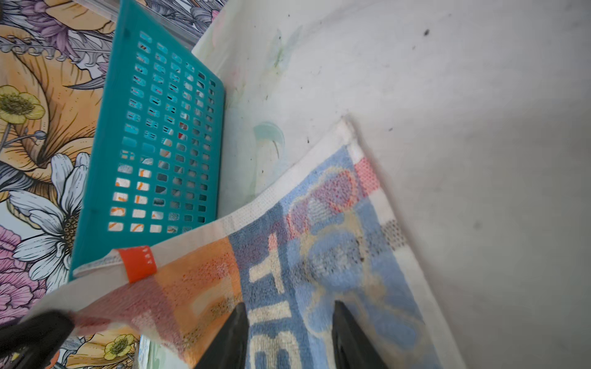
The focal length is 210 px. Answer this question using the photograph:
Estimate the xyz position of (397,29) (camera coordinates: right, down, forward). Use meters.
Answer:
(0.049, -0.071, 0.094)

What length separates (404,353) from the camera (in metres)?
0.076

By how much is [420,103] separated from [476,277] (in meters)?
0.061

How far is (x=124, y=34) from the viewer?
0.166 meters

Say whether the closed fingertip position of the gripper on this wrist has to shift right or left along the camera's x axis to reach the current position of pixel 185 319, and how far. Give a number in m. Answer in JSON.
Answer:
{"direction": "left", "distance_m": 0.069}

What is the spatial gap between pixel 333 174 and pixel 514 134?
0.217 ft

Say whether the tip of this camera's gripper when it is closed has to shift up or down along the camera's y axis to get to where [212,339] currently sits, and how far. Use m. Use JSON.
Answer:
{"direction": "down", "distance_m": 0.043}

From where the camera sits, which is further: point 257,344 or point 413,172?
point 257,344

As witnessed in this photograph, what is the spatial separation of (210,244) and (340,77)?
0.144 metres

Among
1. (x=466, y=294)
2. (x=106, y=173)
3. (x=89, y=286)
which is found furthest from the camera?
(x=106, y=173)

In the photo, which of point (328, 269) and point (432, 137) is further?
point (328, 269)

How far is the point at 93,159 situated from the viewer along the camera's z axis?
14.1 centimetres

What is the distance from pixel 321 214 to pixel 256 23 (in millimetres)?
211

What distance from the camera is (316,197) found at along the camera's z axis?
11.7cm

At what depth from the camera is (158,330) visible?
5.12 inches

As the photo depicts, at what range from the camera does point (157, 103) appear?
187 millimetres

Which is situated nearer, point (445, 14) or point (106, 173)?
point (445, 14)

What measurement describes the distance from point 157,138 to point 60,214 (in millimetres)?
438

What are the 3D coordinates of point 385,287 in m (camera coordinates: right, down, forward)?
(0.039, 0.035, 0.084)

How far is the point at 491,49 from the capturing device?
6.8 centimetres

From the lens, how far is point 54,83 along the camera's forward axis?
389 millimetres

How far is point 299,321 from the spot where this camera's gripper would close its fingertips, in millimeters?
26

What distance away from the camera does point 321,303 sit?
104 millimetres

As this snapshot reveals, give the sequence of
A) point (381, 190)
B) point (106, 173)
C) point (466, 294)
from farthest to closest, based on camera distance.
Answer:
point (106, 173), point (381, 190), point (466, 294)

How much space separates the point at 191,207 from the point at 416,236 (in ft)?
0.633

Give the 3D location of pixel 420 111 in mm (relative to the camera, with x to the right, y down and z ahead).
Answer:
(52, -31, 82)

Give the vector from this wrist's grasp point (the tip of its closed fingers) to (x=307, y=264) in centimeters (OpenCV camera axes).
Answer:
(1.1, -1.4, 2.0)
